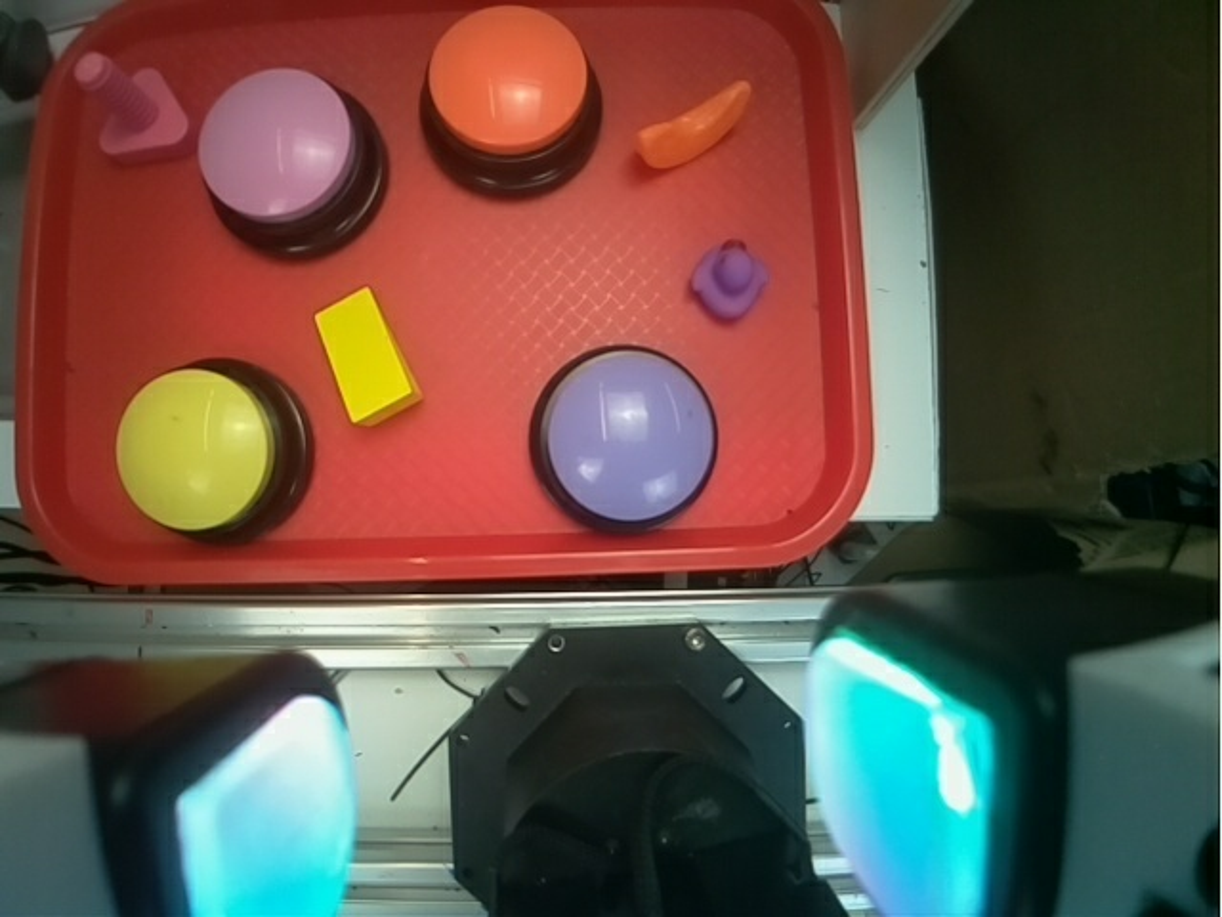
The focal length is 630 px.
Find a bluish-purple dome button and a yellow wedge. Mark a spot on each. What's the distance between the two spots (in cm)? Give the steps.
Bluish-purple dome button: pixel (625, 436), depth: about 26.7 cm
Yellow wedge: pixel (367, 356), depth: about 28.2 cm
Gap across the image: about 12.1 cm
Depth gap = 28.2 - 26.7 = 1.5 cm
Straight-line distance = sqrt(gap across the image^2 + depth gap^2) = sqrt(12.1^2 + 1.5^2) = 12.2 cm
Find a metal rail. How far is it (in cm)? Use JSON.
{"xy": [442, 616], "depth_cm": 28.8}
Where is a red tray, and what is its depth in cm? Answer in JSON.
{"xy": [499, 526], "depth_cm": 29.6}
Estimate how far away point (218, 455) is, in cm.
25.8
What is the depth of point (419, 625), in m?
0.288
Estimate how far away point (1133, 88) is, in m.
0.221
